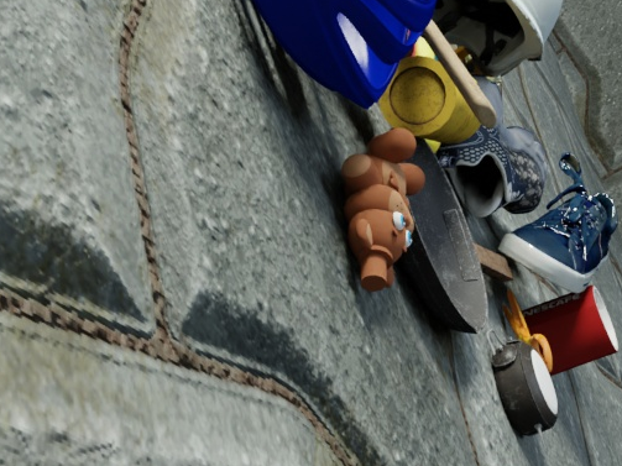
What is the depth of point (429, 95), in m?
1.008
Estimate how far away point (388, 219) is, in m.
0.838
